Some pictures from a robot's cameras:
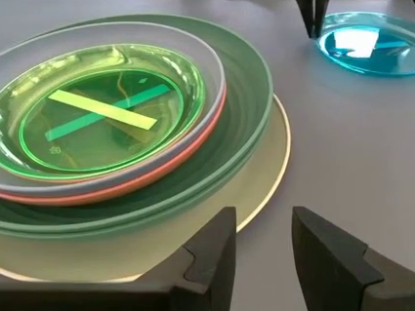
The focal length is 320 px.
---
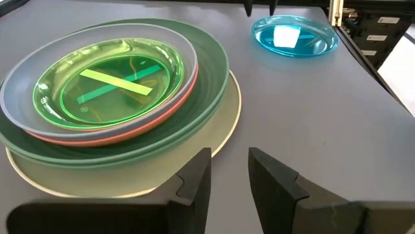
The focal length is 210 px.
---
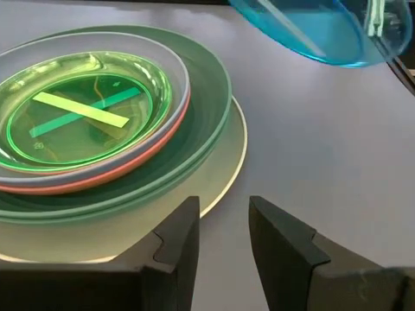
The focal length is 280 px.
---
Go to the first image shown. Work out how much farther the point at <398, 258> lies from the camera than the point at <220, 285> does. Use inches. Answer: 4.8
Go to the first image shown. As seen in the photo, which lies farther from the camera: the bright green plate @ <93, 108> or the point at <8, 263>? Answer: bright green plate @ <93, 108>
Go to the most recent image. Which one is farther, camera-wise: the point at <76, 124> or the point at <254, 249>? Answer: point at <76, 124>
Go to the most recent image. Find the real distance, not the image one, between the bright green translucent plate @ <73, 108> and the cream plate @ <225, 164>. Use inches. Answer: 5.5
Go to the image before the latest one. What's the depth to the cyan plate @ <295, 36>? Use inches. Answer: 15.7
